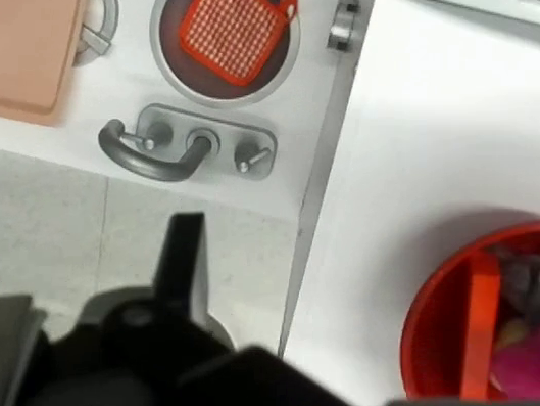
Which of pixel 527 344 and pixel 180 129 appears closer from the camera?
pixel 527 344

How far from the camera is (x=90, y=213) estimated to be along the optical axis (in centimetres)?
141.1

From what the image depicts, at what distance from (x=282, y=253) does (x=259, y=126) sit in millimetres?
564

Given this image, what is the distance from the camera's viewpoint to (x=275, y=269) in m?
1.384

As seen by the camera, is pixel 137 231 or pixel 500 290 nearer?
pixel 500 290

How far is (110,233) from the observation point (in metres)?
1.419

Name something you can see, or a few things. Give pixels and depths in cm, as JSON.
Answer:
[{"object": "grey plush toy", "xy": [531, 292], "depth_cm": 40.7}, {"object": "orange bar", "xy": [479, 322], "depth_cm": 40.1}]

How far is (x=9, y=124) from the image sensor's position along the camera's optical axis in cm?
86.7

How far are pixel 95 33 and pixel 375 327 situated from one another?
0.508 metres

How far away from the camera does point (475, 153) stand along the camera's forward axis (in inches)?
16.91

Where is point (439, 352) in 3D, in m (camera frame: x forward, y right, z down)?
(0.436, 0.098, 0.086)

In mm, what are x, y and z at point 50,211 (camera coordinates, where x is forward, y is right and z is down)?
(1421, -414, 14)

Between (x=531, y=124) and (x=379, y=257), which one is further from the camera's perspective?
(x=379, y=257)

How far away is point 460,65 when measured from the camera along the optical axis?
1.360 ft

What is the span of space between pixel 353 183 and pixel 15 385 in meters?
0.354

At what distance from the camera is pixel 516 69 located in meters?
0.412

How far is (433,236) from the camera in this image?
448 mm

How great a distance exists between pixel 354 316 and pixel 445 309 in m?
0.064
